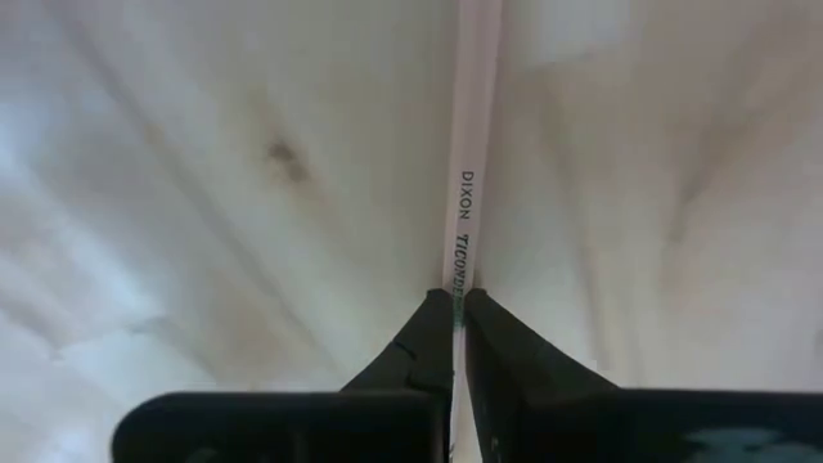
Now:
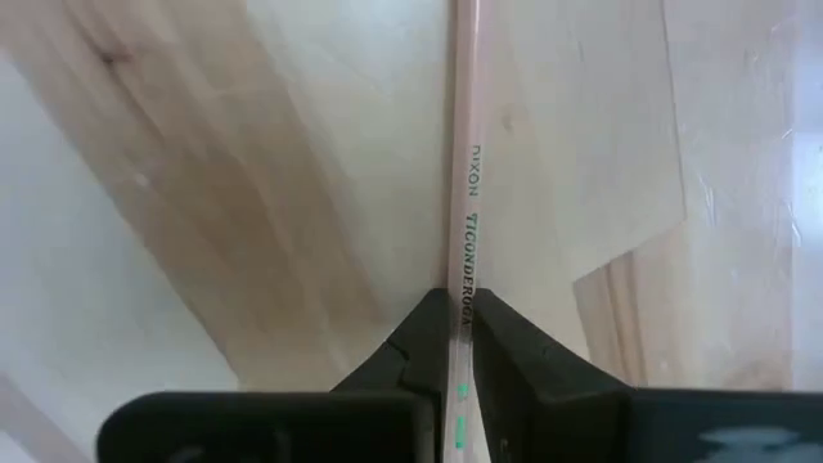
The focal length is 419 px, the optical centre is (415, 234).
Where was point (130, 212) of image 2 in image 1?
out of view
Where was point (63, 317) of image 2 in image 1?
out of view
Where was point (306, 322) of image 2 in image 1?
out of view
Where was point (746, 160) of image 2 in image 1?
out of view
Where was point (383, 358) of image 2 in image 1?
on the gripper
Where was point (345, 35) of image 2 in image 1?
out of view
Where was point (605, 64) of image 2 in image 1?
out of view
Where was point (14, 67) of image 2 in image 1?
out of view
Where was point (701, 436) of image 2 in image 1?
on the gripper
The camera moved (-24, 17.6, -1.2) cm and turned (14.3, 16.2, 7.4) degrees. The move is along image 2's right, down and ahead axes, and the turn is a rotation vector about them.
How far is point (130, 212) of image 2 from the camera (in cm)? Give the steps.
In image 1: out of view, so can't triangulate
Depth by eye ≈ 7.1 cm
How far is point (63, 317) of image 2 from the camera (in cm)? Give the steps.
In image 1: out of view, so can't triangulate
Depth by eye ≈ 7.4 cm
